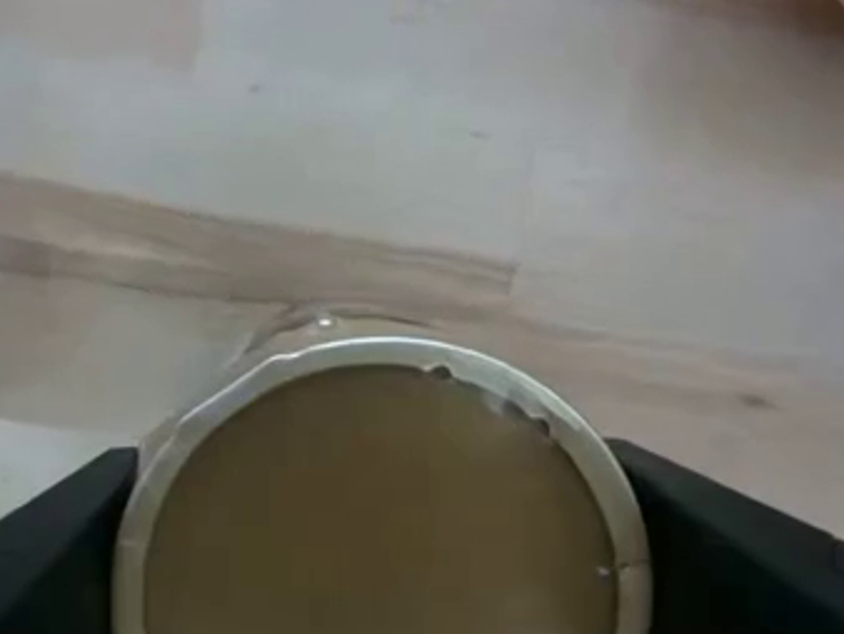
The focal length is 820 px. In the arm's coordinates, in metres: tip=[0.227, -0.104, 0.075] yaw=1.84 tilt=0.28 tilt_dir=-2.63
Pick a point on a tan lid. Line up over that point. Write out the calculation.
Tan lid: pixel (380, 570)
Spot straight below the gripper: (384, 491)
Error right in the picture: about -0.001 m
Error up in the picture: about -0.002 m
Picture right, in the arm's axes = (cos(yaw), sin(yaw)) = (cos(1.84), sin(1.84)) = (-0.266, 0.964)
Picture up, in the arm's axes = (-sin(yaw), cos(yaw)) = (-0.964, -0.266)
Move = error right * picture right + error up * picture up = -0.001 * (-0.266, 0.964) + (-0.002) * (-0.964, -0.266) = (0.002, 0.000) m
New position = tip + move = (0.227, -0.104) + (0.002, 0.000) = (0.229, -0.104) m
Length of the move = sqrt(0.002^2 + 0.000^2) = 0.002 m
Already lined up (within 0.02 m)? 0.002 < 0.02, so yes
